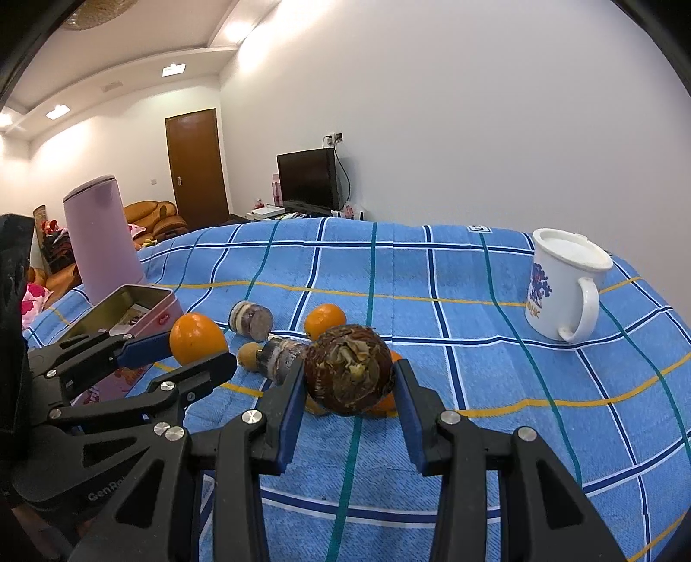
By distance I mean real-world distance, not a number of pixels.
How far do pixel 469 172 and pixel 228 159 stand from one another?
12.261 feet

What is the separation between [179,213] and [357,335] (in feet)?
14.822

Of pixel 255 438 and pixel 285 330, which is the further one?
pixel 285 330

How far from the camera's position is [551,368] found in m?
0.181

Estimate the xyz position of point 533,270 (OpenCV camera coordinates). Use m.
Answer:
(0.195, -0.029, 0.231)

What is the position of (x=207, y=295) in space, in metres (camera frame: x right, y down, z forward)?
(-0.198, -0.004, 0.337)

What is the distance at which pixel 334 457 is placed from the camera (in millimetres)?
146

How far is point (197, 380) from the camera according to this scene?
0.360 feet

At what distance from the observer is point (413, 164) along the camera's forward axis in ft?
4.254

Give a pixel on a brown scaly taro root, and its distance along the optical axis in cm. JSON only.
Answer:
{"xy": [349, 375], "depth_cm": 9.8}

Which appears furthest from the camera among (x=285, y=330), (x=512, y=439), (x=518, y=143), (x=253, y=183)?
(x=253, y=183)

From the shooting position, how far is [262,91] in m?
2.079

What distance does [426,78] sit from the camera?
975mm

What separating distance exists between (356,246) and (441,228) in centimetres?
12.1

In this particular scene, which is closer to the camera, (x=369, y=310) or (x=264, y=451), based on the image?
(x=264, y=451)

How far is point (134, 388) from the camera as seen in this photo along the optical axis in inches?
7.45

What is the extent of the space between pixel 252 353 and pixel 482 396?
186 mm

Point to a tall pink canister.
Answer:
(102, 238)

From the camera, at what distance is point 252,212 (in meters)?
2.266
